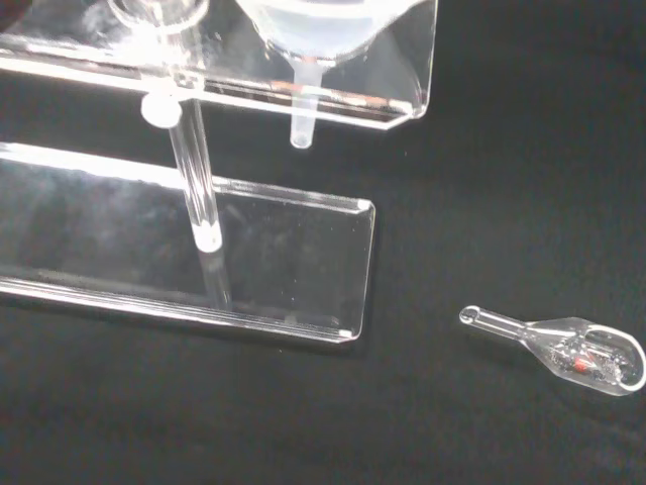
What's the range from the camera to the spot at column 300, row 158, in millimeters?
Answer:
Roughly 420 millimeters.
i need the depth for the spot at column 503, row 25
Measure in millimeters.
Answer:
Roughly 493 millimeters.
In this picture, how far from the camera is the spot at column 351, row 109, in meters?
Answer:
Roughly 0.217 meters.
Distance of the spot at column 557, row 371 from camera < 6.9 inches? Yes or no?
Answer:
No.
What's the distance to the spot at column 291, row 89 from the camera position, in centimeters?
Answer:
Roughly 21.5 centimeters.
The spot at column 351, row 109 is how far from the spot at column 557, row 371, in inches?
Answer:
Roughly 8.8 inches.
